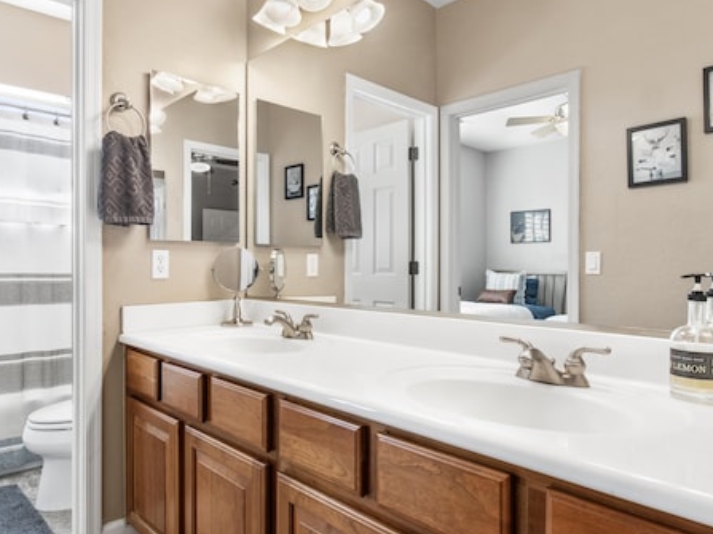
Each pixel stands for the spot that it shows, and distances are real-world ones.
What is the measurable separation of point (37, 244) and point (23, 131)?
60 cm

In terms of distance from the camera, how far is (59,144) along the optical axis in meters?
2.66

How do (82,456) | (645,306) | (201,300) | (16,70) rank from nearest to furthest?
(645,306)
(82,456)
(201,300)
(16,70)

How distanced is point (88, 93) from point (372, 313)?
1269 millimetres

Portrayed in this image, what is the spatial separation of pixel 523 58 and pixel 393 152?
493 millimetres

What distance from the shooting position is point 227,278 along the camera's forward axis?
213 cm

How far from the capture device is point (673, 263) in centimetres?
113

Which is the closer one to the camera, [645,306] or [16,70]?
[645,306]

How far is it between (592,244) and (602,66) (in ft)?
1.37

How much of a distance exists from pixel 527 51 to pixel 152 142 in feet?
4.42

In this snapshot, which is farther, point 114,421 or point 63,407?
point 63,407

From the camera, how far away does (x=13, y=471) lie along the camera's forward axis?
2.41m

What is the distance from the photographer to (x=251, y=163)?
7.37 ft

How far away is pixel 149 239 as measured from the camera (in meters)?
1.90

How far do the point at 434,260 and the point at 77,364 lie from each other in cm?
131

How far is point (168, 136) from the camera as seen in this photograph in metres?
1.95

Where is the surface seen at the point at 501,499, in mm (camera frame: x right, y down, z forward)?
(209, 340, 744)

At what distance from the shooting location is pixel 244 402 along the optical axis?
122 cm

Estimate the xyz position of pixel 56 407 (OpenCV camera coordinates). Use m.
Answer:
(-1.43, 0.67, 2.25)

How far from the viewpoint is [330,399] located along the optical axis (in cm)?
99

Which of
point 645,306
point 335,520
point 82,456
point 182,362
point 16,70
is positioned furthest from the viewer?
point 16,70

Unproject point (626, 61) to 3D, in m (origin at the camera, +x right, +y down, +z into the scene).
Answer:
(0.60, -0.46, 1.21)
